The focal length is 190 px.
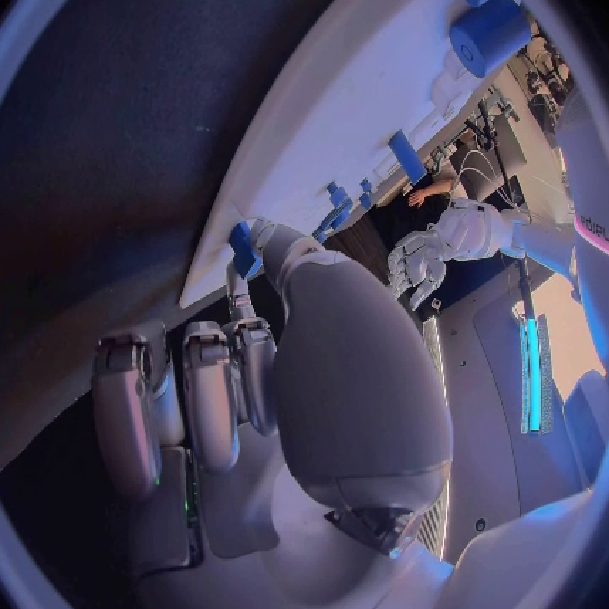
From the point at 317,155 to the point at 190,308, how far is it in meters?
0.193

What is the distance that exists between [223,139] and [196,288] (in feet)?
0.377

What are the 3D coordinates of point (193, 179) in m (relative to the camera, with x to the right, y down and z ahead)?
(-0.049, -0.046, 0.070)

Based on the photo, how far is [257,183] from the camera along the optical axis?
76 mm

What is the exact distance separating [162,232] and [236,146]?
51 millimetres

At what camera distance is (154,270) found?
95 millimetres

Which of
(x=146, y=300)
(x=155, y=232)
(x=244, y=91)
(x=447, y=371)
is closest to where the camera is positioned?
(x=244, y=91)

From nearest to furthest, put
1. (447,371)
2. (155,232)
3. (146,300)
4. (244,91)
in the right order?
(244,91), (155,232), (146,300), (447,371)

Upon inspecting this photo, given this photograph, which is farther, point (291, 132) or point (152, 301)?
point (152, 301)

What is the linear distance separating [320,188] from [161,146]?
10.7 centimetres

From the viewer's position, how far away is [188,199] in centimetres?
7.7

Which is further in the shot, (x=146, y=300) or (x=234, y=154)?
(x=146, y=300)

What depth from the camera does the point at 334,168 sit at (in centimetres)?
11.5

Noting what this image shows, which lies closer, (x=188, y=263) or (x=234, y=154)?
(x=234, y=154)

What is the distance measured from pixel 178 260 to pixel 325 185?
0.371 feet

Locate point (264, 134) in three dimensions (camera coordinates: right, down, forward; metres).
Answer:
(-0.015, -0.055, 0.065)

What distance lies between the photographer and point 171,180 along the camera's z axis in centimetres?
6.1

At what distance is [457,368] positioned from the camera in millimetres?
1579

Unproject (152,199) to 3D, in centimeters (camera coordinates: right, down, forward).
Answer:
(-6.3, -3.6, 6.0)

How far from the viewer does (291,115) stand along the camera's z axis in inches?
2.29

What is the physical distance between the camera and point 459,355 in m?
1.676

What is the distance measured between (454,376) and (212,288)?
2.190 m

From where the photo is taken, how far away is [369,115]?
0.079 m
